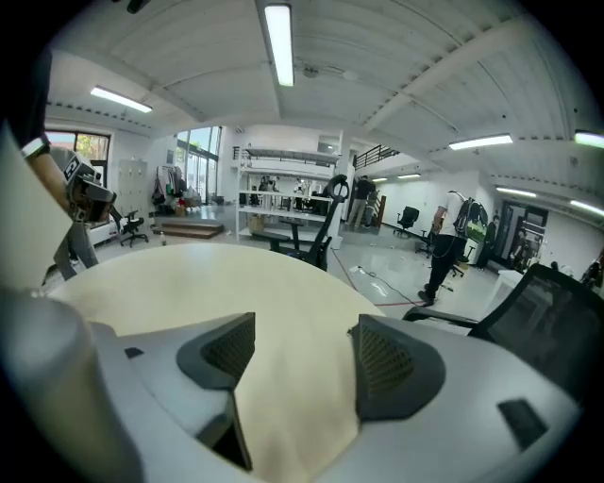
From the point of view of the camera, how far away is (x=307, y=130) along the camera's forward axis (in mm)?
7036

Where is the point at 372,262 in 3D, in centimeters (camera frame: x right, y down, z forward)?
(130.0, 34.2, 258.7)

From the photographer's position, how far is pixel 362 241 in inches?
146.99

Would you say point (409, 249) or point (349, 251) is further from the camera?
point (409, 249)

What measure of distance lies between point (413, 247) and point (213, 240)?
5377mm

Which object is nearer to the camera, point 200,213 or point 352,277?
point 352,277

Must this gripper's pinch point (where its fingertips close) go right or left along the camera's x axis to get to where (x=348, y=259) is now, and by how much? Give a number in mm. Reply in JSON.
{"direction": "right", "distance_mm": 831}

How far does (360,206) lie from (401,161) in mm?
2216

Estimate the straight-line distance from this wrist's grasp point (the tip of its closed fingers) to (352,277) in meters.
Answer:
2.065

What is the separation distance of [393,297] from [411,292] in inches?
15.59

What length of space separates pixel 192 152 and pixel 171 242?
190.72 inches

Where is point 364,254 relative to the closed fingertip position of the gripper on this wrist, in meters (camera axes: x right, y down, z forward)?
(1.317, 0.150, 2.869)

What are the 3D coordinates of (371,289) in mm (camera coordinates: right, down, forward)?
(892, 592, 1768)

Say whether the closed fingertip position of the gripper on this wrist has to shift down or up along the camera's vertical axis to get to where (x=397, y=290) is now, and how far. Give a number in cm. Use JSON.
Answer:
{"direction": "down", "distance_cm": 58.7}

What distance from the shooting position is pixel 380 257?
115.60 inches

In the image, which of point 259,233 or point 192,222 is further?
point 192,222

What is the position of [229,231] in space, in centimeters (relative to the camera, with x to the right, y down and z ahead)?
(-184.9, -33.1, 328.2)

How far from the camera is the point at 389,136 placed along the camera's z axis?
2.681 m

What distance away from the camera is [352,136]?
274.2 centimetres

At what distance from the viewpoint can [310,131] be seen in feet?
23.272

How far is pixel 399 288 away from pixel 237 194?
3.199 m

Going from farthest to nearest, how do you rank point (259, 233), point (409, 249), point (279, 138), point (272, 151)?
point (279, 138) > point (409, 249) > point (272, 151) > point (259, 233)

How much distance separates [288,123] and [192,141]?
5004 mm

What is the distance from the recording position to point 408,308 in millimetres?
1412

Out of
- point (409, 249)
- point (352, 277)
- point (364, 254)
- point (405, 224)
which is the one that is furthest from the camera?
point (405, 224)

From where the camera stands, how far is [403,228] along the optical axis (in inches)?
185.70

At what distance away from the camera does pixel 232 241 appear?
280.4 centimetres
